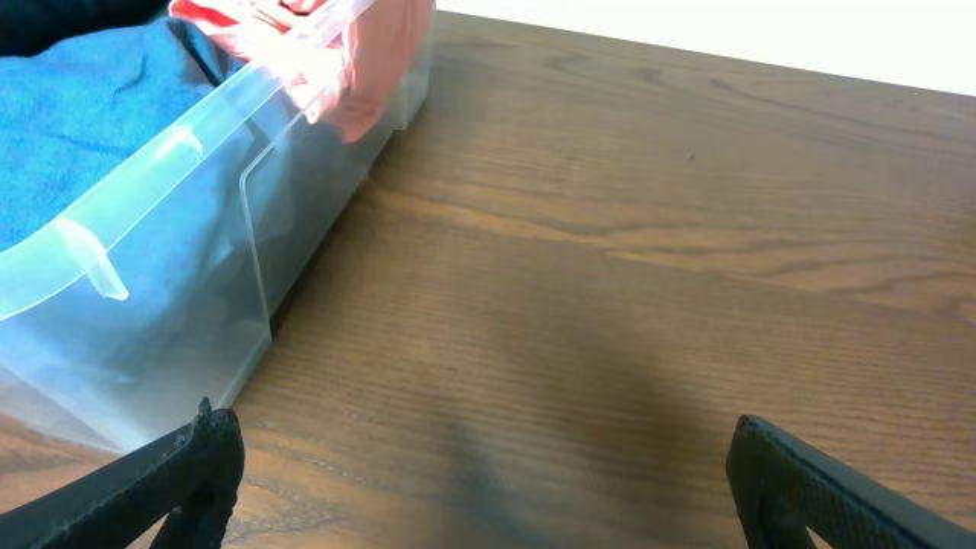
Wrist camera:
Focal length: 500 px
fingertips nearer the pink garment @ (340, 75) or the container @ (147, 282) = the container
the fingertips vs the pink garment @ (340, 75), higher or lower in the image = lower
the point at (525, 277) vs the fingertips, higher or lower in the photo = higher
